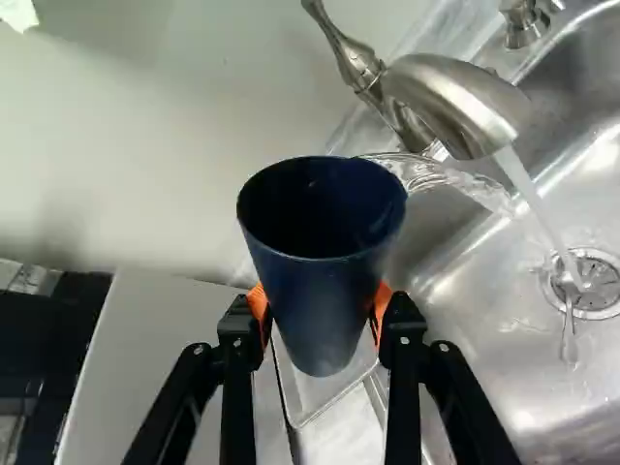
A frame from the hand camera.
Input: how far away is the point at (311, 94) from the camera in this shot
A: 39.3 cm
B: 75.9 cm
Output: A
Input: between the point at (126, 189) and the brushed-metal faucet at (450, 96) which is further from camera
A: the brushed-metal faucet at (450, 96)
B: the point at (126, 189)
Output: B
Input: If I drew a straight line from the brushed-metal faucet at (450, 96) to the point at (311, 94), how long would it be?
A: 15.4 cm
B: 30.6 cm
Output: B
Input: is the camera less than 20 cm away from the point at (571, 344)
A: No
B: Yes
Output: A
Input: Which is farther from the spot the photo was taken from, the point at (552, 102) or the point at (157, 249)?
A: the point at (552, 102)
B: the point at (157, 249)
Output: B
Input: what is distance of the point at (184, 198) to the camera
A: 44.1 cm
B: 86.3 cm
C: 169.2 cm
D: 331.4 cm
Output: A
